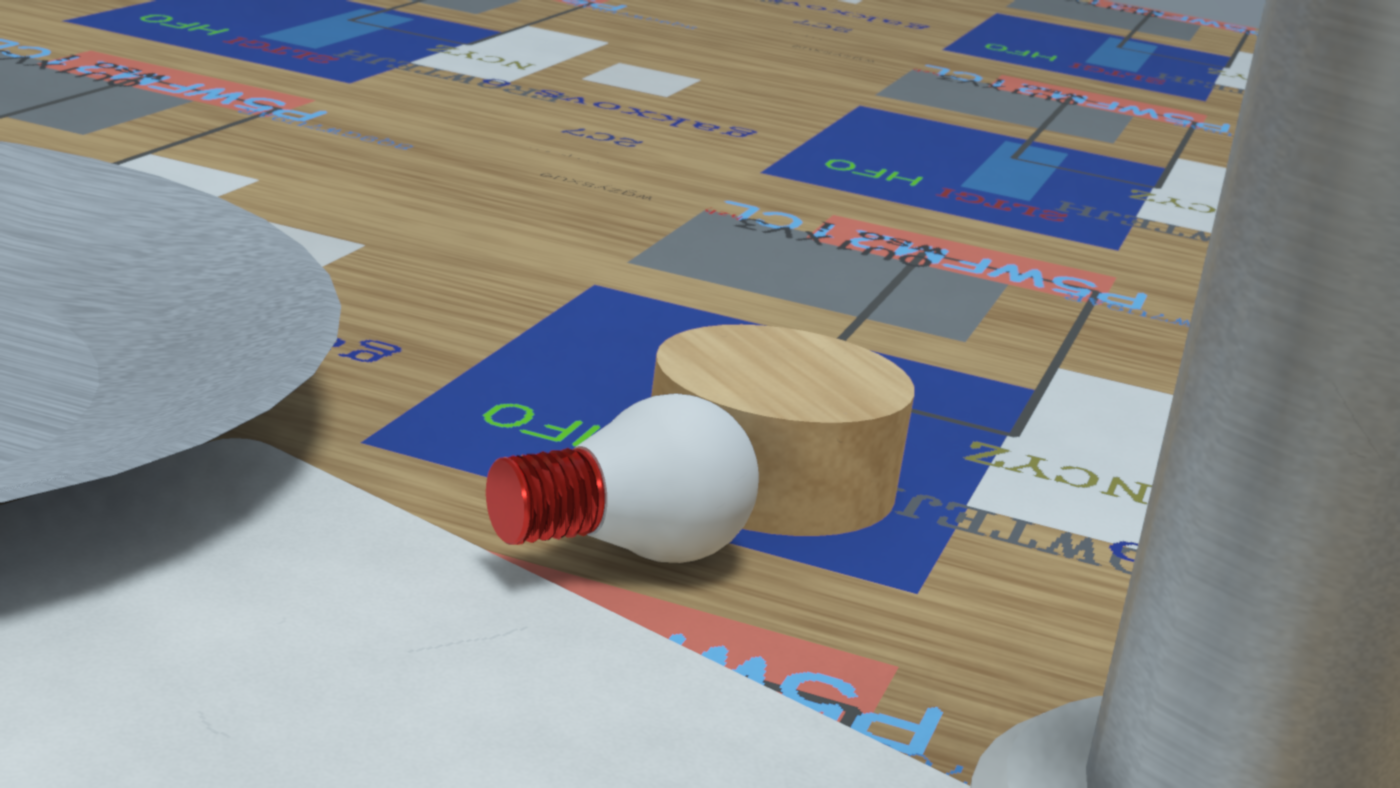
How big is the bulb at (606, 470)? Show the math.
Actual span ~ 5.0 cm
Endpoints: (498, 458), (757, 488)
Span in pixels = sqrt((757 - 498)**2 + (488 - 458)**2) = 261 px
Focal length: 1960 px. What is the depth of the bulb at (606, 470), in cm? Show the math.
Distance = focal length * actual span / span in pixels = 1960 * 5.0 / 261 = 37.5 cm
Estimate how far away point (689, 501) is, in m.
0.366
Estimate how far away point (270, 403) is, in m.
0.369
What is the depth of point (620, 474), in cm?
36.4
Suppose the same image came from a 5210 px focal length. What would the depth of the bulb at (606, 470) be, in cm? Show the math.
Distance = focal length * actual span / span in pixels = 5210 * 5.0 / 261 = 99.8 cm
